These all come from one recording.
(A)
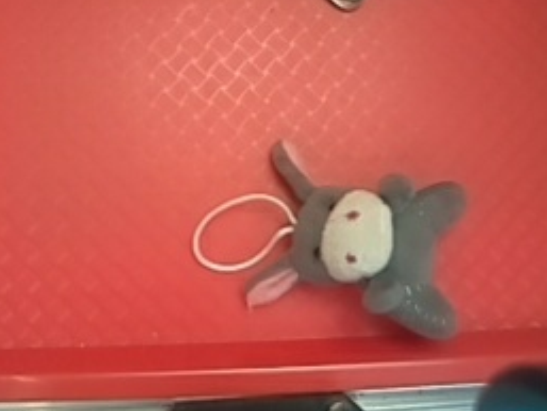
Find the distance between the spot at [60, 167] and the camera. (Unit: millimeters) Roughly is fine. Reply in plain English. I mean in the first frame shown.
Estimated at 312 mm.
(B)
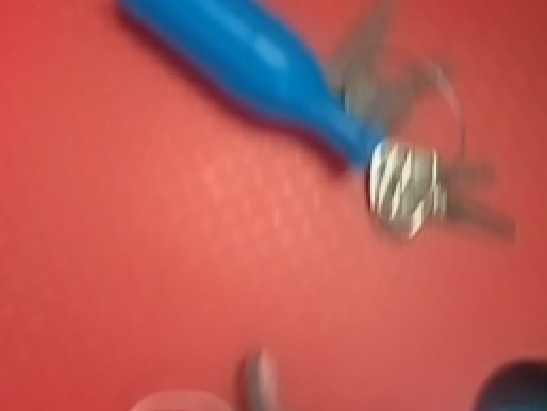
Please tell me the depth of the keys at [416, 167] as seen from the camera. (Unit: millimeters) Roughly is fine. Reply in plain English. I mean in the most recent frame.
The depth is 301 mm.
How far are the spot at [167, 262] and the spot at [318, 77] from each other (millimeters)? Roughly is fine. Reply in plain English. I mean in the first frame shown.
Straight line: 109 mm.
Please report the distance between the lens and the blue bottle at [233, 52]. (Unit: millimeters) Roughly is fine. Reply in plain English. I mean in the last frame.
Somewhere near 278 mm.
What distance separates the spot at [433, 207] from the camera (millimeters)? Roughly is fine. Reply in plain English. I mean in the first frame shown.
About 309 mm.
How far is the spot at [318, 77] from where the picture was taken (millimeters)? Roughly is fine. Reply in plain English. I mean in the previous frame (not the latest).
It's roughly 325 mm from the lens.
